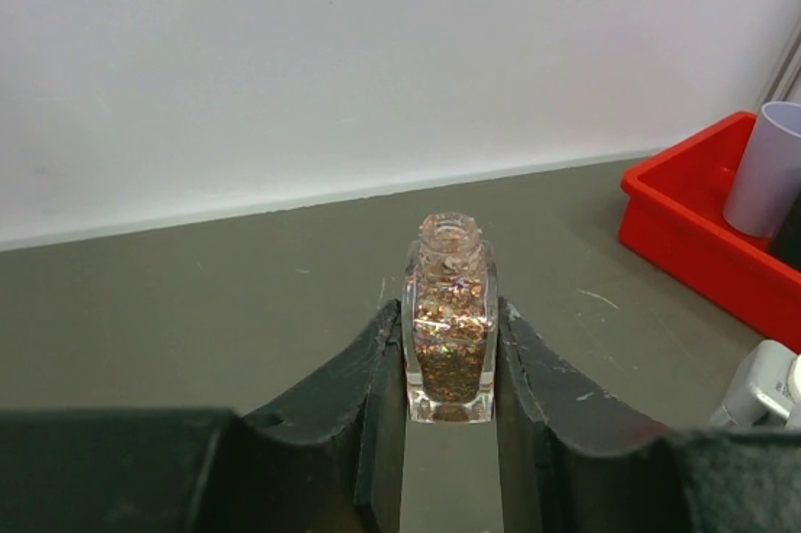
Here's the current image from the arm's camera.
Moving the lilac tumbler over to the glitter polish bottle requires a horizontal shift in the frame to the left.
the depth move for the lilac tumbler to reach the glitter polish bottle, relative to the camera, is closer
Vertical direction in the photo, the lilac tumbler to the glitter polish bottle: down.
